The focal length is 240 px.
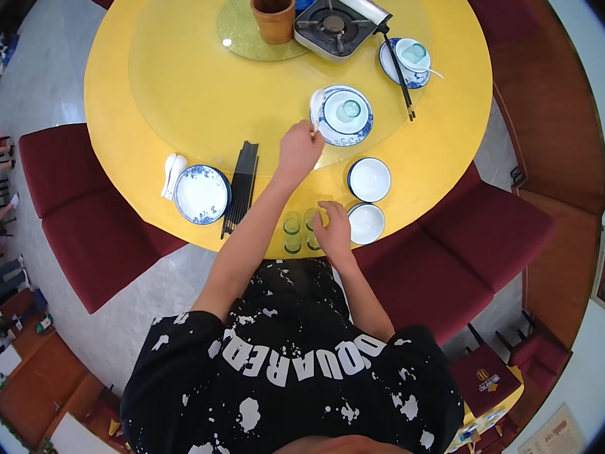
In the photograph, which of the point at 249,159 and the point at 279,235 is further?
the point at 279,235

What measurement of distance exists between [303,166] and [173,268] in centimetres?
155.4

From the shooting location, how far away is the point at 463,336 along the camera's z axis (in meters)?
1.81

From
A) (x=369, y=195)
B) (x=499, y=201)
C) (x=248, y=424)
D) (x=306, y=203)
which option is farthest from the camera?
(x=499, y=201)

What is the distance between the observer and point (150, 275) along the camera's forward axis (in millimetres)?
1537

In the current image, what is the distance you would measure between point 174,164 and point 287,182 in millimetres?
395

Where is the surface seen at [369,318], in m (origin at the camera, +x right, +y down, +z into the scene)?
(0.140, 0.189, 0.454)

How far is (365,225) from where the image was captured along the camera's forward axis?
2.040ft

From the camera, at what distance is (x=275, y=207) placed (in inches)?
16.36

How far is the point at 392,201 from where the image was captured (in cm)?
64.6

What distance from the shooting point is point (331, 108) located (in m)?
0.54

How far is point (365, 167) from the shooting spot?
57.4 centimetres

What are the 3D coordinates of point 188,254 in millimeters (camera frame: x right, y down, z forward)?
(-806, 194, 1546)

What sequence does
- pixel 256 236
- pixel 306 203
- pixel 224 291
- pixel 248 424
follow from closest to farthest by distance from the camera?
pixel 248 424
pixel 224 291
pixel 256 236
pixel 306 203

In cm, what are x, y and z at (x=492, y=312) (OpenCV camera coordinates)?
(192.2, 85.9, 173.1)

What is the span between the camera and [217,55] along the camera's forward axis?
52.6 cm

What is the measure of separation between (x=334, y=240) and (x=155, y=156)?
577 millimetres

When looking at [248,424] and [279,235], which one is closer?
[248,424]

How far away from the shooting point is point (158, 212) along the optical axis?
651mm

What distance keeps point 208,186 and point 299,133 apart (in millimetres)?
310

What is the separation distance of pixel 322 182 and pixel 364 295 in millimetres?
316

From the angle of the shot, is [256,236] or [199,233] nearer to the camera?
[256,236]

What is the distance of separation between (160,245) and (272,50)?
85.5 centimetres
